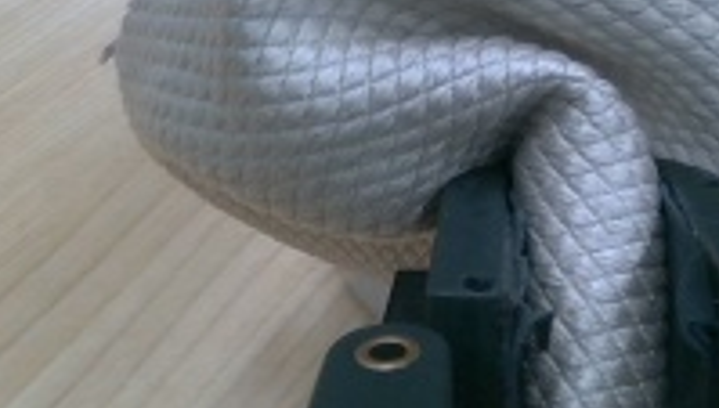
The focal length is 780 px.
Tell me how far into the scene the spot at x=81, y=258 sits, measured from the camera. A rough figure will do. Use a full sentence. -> Along the camera's viewing axis, the spot at x=81, y=258 is 21 cm out.
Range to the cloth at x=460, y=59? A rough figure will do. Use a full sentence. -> The camera is separated from the cloth at x=460, y=59 by 8 cm.
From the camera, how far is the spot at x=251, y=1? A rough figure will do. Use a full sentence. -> From the look of it, the spot at x=251, y=1 is 8 cm from the camera.
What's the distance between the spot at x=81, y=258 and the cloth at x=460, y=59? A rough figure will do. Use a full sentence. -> distance from the spot at x=81, y=258 to the cloth at x=460, y=59 is roughly 15 cm
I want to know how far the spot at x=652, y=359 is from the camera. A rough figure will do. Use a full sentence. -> The camera sees the spot at x=652, y=359 at a depth of 7 cm.
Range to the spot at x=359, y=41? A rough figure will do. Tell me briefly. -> The spot at x=359, y=41 is at a depth of 8 cm.
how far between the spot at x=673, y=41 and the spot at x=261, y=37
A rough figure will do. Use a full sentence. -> The distance of the spot at x=673, y=41 from the spot at x=261, y=37 is about 4 cm.
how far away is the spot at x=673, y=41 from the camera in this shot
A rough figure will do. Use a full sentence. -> In this image, the depth of the spot at x=673, y=41 is roughly 8 cm.
